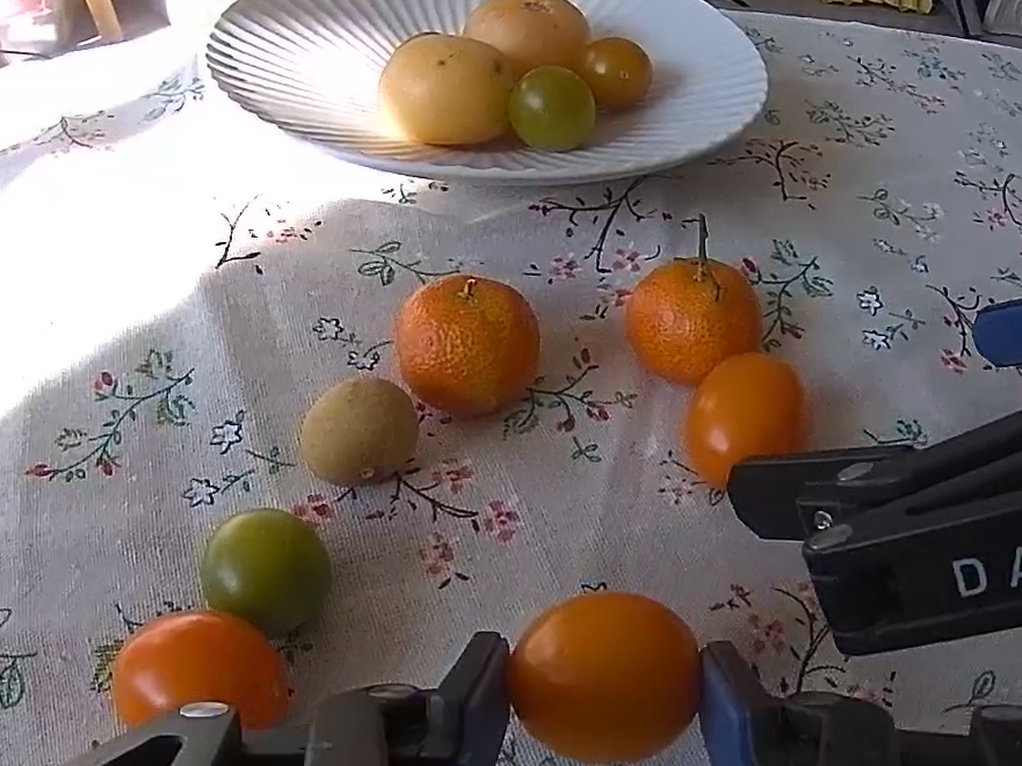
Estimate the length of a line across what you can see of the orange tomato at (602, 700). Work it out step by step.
Physical size ≈ 3.0 cm
Edges: (599, 763), (609, 590)
Apparent size = √((609 - 599)² + (763 - 590)²) = 173 px
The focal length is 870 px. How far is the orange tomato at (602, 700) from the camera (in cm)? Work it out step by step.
Depth = focal length · physical size / apparent size = 870 · 3.0 / 173 = 15.1 cm
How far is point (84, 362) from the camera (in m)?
0.208
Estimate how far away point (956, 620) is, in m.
0.112
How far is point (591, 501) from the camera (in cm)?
21.1
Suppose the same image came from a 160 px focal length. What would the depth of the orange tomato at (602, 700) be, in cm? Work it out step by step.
Depth = focal length · physical size / apparent size = 160 · 3.0 / 173 = 2.8 cm
